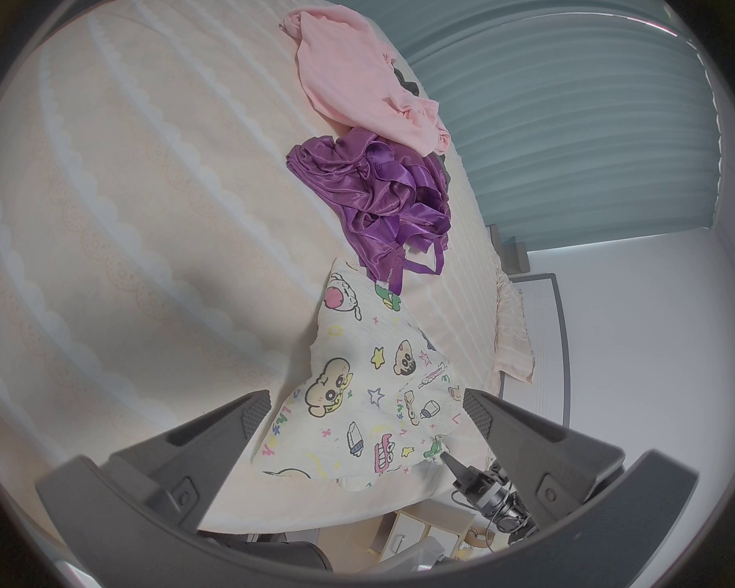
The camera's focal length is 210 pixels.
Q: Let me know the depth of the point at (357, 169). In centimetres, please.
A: Depth: 22.7 centimetres.
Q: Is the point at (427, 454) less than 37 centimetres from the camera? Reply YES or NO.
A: YES
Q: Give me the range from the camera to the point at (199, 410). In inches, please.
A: Maybe 4.2 inches.
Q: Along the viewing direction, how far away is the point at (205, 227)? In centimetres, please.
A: Somewhere near 12.4 centimetres.
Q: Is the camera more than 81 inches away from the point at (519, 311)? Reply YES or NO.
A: NO
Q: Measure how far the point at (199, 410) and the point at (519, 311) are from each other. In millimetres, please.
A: Around 1632 millimetres, point to point.
